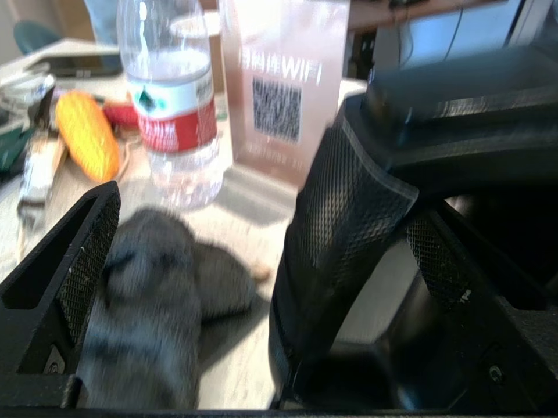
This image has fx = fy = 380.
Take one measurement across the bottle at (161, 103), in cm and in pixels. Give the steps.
True size ≈ 5.9 cm
Endpoints: (134, 106), (213, 98)
Size in pixels = √((213 - 134)² + (106 - 98)²) = 79 px
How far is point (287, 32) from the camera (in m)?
0.253
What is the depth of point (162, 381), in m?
0.203
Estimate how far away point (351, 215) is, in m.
0.089
